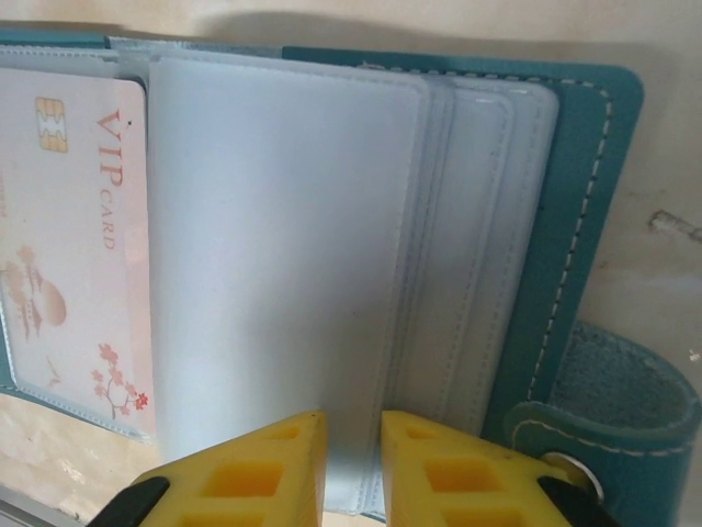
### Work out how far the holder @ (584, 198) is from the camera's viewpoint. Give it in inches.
2.7 inches.

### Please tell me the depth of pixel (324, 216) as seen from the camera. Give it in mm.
75 millimetres.

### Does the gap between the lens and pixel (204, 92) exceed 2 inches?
Yes.

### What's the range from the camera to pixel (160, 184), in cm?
8.3 centimetres.

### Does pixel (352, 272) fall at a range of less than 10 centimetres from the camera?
Yes.

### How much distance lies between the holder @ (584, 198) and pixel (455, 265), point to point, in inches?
0.9 inches.

